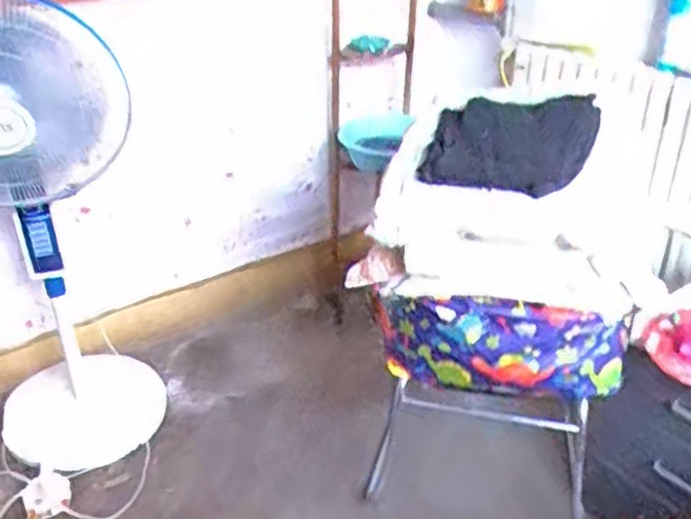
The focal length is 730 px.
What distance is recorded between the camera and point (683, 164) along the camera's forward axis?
2065mm

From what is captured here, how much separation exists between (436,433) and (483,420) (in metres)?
0.149

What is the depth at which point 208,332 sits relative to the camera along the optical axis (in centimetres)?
234.4

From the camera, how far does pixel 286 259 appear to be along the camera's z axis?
8.399 feet

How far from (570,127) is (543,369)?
48.1 cm

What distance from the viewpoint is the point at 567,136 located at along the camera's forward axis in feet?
4.682

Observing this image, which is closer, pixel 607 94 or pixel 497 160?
pixel 497 160

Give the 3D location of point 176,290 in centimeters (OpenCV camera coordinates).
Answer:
(-55.5, 10.1, 239.2)

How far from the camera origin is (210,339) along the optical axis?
235.8cm

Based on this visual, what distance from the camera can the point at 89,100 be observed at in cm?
144.8

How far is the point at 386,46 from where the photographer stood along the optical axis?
2.768 meters

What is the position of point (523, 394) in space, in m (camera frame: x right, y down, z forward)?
(0.368, 0.280, 1.508)

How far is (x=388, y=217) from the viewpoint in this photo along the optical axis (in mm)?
1384

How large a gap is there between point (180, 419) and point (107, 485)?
37.2cm

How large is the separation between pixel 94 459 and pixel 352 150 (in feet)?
4.461

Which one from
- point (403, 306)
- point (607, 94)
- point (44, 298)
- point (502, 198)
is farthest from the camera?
point (607, 94)

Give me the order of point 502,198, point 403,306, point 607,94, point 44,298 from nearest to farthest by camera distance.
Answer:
point 502,198 < point 403,306 < point 44,298 < point 607,94

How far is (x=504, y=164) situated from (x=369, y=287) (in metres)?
0.368

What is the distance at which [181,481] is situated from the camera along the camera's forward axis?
1.858 meters

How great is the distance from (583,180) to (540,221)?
0.905 m

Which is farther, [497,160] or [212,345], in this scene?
[212,345]

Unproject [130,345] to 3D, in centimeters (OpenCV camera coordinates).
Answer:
(-70.2, 28.2, 237.8)
